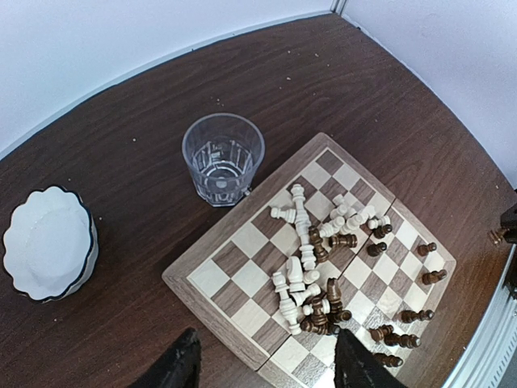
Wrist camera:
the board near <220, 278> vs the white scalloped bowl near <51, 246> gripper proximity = board
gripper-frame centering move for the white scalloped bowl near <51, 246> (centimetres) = left by 27.4 and down by 7.5
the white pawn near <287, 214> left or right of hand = right
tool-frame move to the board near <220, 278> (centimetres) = left by 5.1, down by 10.1 and forward by 15.6
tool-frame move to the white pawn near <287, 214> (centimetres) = right by 2.1, down by 5.2 and forward by 20.9
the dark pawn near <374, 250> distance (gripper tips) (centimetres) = 24.8
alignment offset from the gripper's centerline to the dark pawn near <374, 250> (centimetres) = right by 12.6 and down by 9.1
